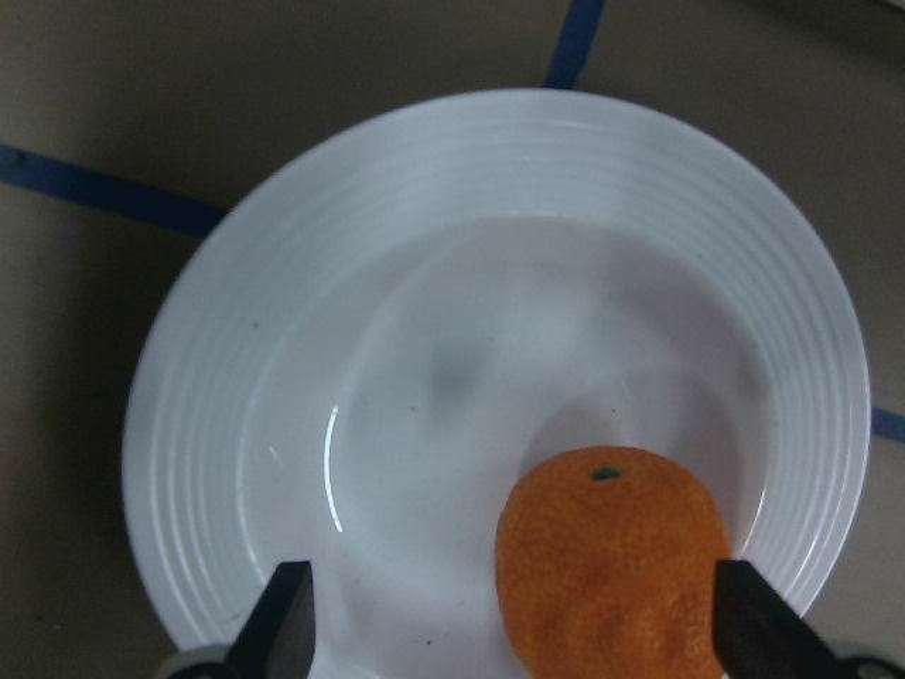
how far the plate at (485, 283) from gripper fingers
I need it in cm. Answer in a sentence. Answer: The distance separating the plate at (485, 283) from the fingertips is 8.2cm.
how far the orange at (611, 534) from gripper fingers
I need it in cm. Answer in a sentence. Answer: The distance separating the orange at (611, 534) from the fingertips is 3.4cm.
